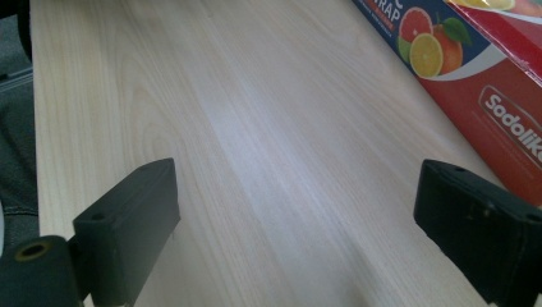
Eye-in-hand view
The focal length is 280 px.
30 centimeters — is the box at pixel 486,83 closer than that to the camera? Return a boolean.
True

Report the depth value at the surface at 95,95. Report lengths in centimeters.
The depth is 19.9 centimeters.

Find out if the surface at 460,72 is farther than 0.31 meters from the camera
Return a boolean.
False

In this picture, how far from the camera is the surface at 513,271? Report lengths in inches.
The depth is 2.5 inches.

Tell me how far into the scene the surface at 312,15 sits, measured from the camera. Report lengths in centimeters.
It's about 24.3 centimeters away.

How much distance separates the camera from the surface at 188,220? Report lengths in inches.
I'd estimate 5.8 inches.

